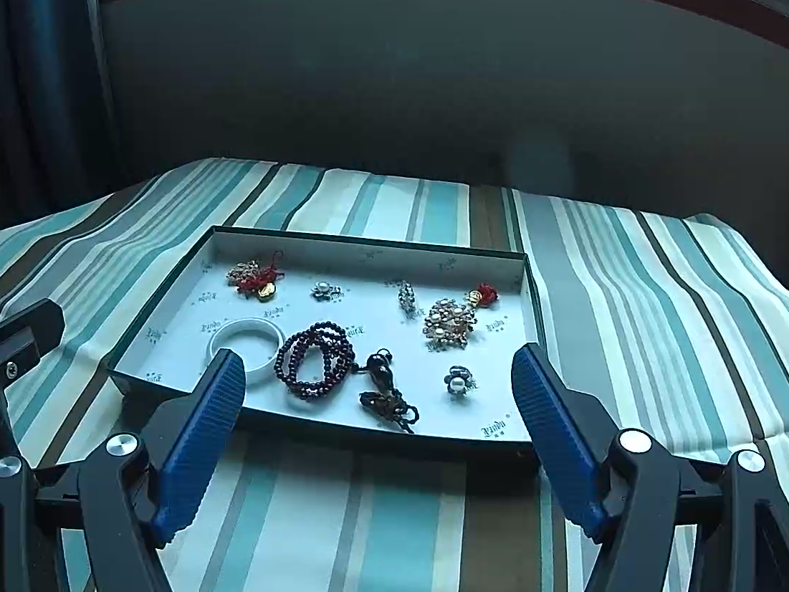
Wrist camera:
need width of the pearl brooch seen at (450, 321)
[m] 0.040 m
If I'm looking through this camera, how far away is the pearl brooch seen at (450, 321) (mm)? 374 mm
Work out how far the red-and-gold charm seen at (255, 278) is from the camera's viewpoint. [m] 0.424 m
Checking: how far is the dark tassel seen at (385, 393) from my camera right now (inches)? 12.6 in
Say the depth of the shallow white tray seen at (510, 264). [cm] 41.6 cm
